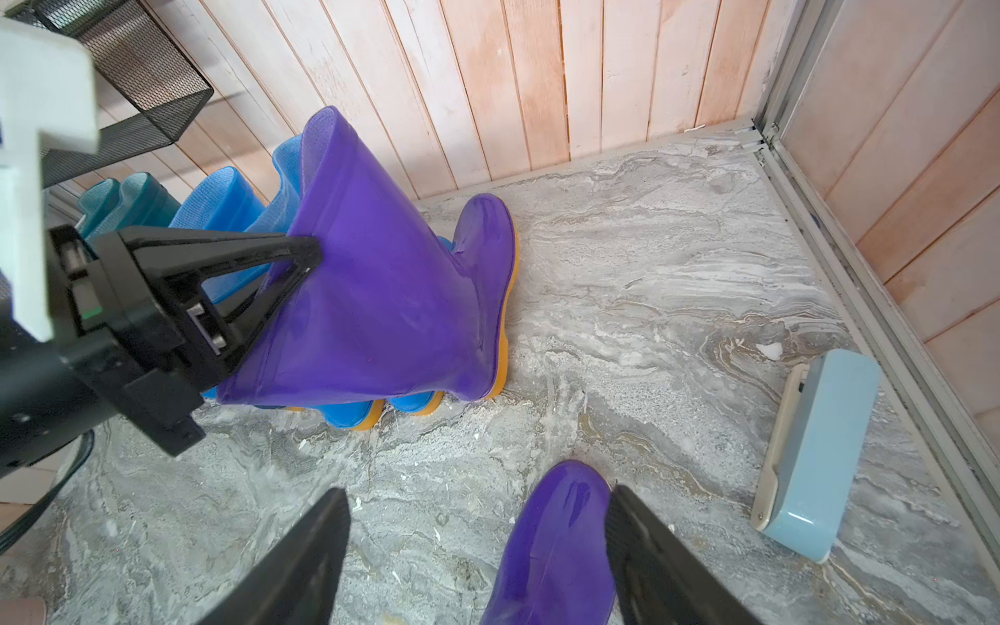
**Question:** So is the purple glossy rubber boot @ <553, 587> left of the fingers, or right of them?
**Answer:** Right.

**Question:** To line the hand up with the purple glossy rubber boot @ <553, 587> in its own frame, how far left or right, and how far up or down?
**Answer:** Right: 2.2 in, down: 8.3 in.

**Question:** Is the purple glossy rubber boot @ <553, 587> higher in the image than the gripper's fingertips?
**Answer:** No.

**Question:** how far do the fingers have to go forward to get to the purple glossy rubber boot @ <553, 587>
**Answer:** 3.5 in.

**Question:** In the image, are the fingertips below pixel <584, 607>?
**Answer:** No.

